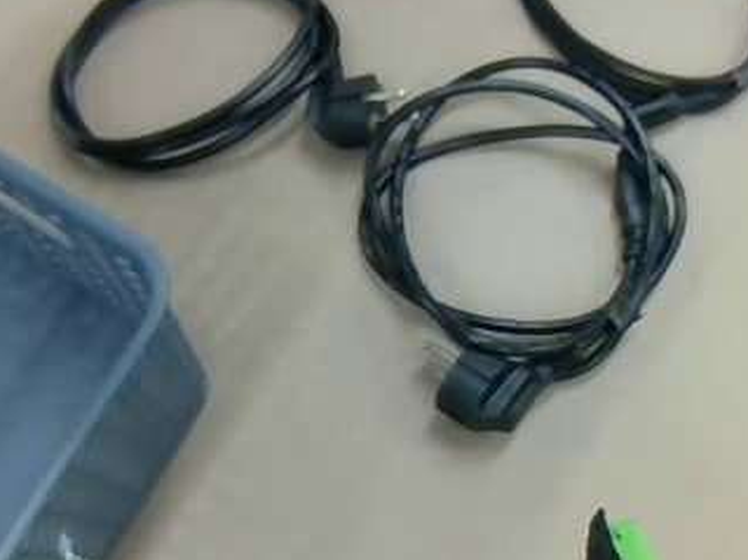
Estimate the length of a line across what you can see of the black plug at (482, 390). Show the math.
Actual size: about 4.3 cm
Edges: (439, 385), (534, 397)
Size in the image = sqrt((534 - 439)^2 + (397 - 385)^2) = 96 px
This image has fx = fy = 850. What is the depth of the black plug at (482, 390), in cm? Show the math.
Depth = focal length * actual size / size in the image = 850 * 4.3 / 96 = 38.1 cm
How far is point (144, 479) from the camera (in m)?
0.36
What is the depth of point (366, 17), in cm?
45.3
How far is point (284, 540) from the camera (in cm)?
38.1
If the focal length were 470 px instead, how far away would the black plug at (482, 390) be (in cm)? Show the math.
Depth = focal length * actual size / size in the image = 470 * 4.3 / 96 = 21.1 cm
